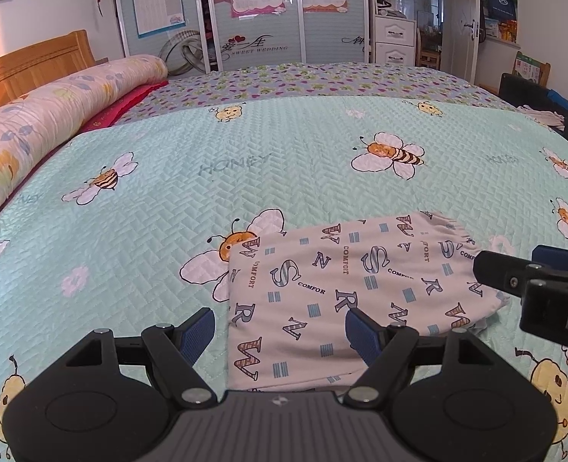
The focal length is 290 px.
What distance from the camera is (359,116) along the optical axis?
25.15 inches

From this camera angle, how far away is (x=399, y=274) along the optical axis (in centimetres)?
24.5

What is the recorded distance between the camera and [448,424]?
0.138 feet

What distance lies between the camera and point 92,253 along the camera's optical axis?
0.337m

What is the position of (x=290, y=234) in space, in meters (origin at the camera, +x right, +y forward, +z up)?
(0.007, 0.302, -0.003)

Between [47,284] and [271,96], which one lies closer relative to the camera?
[47,284]

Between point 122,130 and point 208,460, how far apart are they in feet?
2.923

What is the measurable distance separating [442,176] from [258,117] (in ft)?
1.474

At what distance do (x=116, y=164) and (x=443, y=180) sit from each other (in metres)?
0.646

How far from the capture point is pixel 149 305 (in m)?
0.273

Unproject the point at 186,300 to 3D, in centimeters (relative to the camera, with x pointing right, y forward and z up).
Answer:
(-10.2, 27.7, -7.2)

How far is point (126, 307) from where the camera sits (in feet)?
0.886

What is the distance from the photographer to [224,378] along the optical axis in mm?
211

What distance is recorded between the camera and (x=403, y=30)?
1800 mm

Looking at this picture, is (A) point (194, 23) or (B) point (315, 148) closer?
(B) point (315, 148)

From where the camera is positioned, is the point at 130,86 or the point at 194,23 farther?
the point at 194,23

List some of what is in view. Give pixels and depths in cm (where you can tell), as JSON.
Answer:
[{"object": "wooden headboard", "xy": [29, 69]}, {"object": "bee-print quilt", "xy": [170, 214], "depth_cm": 39.0}, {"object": "rolled floral duvet", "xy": [55, 111], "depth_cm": 57.3}, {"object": "folded garment", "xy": [360, 294], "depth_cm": 23.2}]

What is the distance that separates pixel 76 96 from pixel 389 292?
39.93 inches
